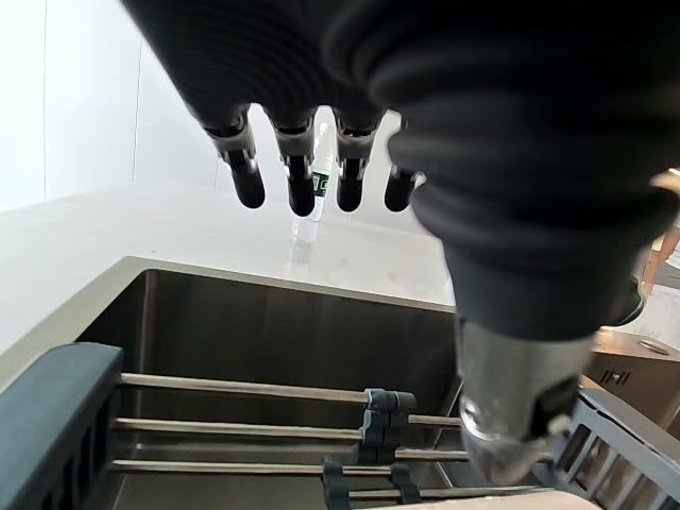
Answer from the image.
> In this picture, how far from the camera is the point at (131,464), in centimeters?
15.8cm
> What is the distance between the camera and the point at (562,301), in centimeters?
5.8cm
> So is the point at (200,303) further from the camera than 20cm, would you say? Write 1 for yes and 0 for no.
1
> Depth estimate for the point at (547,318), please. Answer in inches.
2.4in
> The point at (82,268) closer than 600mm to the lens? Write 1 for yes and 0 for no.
1
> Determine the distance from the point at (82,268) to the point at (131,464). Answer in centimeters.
17.6cm
